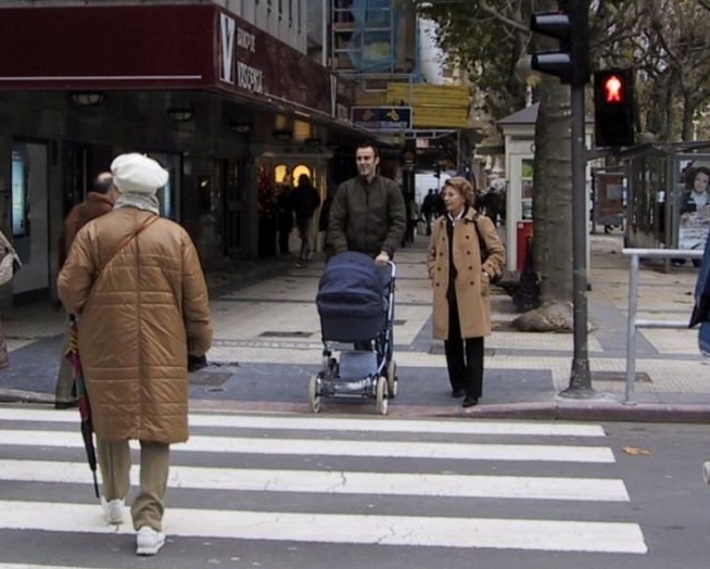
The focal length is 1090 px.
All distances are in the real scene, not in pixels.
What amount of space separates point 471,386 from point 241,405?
2001mm

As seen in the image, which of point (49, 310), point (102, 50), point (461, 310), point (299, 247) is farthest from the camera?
point (299, 247)

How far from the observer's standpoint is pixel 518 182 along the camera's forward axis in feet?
62.7

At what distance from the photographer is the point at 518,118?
18884mm

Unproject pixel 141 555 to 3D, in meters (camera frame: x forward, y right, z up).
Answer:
(5.26, -1.03, -1.30)

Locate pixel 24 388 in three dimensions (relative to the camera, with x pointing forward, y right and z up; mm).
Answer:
(9968, -3012, -945)

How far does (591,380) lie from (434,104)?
22170 millimetres

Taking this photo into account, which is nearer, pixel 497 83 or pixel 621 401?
pixel 621 401

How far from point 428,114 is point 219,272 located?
11637 millimetres

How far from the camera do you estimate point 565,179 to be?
43.5 feet

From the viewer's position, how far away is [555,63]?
9.21 metres

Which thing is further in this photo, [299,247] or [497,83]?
[497,83]

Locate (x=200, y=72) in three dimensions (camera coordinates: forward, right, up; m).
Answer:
(11.32, -1.60, 2.20)

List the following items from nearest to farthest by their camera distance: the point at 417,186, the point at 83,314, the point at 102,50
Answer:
the point at 83,314, the point at 102,50, the point at 417,186

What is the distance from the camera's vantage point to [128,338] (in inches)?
202

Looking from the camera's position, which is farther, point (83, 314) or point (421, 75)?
point (421, 75)

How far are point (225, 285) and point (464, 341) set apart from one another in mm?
10418

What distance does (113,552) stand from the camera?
5.35m

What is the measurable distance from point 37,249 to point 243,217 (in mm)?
10303

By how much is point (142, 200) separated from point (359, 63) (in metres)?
27.3

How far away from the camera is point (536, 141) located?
1437 centimetres

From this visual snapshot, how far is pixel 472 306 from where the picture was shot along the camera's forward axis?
8927 mm

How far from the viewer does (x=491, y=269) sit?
899 centimetres
